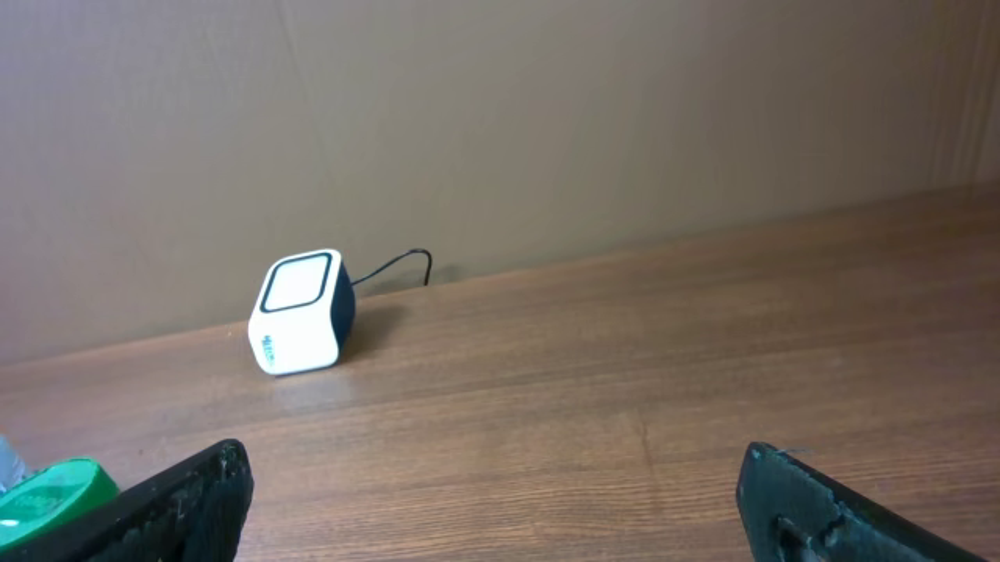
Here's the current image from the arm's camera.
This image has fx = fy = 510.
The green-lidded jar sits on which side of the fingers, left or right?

I'm going with left.

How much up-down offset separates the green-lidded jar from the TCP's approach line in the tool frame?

Approximately 16.0 centimeters down.

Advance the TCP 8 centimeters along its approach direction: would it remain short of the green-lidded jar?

Yes.

